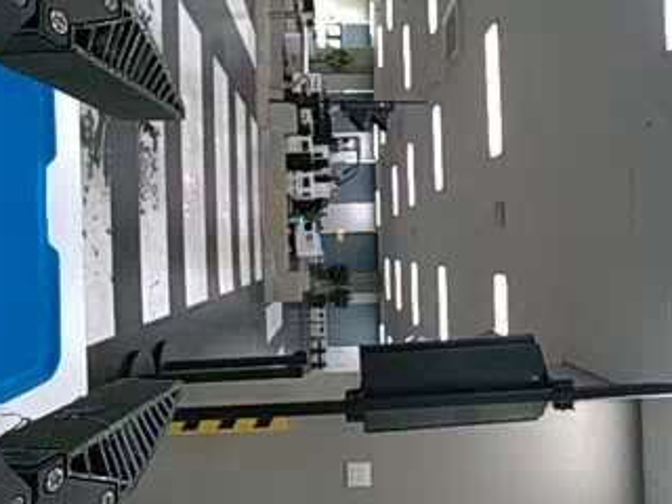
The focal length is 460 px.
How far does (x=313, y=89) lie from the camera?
29.993ft

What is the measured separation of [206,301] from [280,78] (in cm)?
476.4

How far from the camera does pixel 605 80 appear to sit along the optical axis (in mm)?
2639

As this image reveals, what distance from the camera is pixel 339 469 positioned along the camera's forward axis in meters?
2.40

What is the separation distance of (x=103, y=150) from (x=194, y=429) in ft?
4.85

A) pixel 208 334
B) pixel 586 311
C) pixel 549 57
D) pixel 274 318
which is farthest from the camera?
pixel 274 318

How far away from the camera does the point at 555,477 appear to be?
7.893 feet

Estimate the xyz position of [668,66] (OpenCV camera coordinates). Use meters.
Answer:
(1.603, -0.897, 2.118)

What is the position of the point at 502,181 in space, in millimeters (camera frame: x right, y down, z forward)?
(1615, -681, 4342)

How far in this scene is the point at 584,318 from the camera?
293.6cm

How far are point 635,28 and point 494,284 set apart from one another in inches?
108.86

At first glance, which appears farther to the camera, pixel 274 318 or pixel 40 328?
pixel 274 318

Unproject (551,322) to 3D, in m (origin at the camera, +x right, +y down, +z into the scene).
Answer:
(1.653, 0.542, 3.433)

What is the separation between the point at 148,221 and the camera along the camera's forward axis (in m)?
2.69

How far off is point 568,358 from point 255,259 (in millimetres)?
4107

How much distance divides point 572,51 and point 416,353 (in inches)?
99.15

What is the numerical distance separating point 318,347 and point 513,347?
35.333ft

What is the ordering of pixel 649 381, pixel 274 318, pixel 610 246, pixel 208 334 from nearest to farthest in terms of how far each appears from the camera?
pixel 649 381, pixel 610 246, pixel 208 334, pixel 274 318

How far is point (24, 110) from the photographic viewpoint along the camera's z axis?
15.94 inches

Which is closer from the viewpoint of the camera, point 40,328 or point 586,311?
point 40,328

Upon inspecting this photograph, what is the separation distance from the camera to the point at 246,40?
5931mm

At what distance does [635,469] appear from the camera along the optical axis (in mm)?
2405

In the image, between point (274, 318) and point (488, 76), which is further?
point (274, 318)
